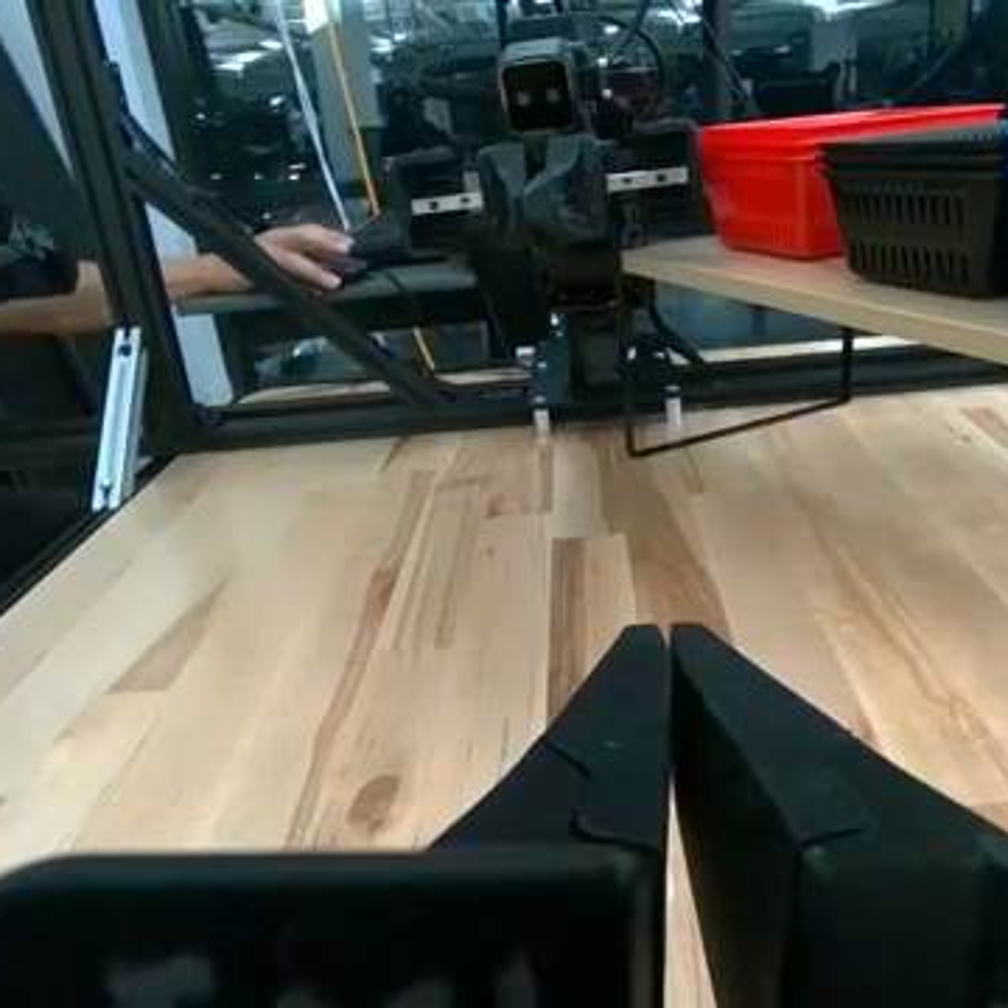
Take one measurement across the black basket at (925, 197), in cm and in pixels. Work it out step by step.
Physical span ≈ 6.6 cm
Edge pixels: (916, 135), (937, 291)
Apparent span = √((937 - 916)² + (291 - 135)²) = 157 px
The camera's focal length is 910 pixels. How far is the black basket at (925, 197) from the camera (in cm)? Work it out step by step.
Distance from the camera = focal length · physical span / apparent span = 910 · 6.6 / 157 = 38.3 cm
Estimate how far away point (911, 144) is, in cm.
38.7
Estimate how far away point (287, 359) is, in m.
0.83
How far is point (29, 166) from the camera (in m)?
2.65
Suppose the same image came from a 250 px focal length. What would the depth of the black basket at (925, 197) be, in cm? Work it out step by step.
Distance from the camera = focal length · physical span / apparent span = 250 · 6.6 / 157 = 10.5 cm
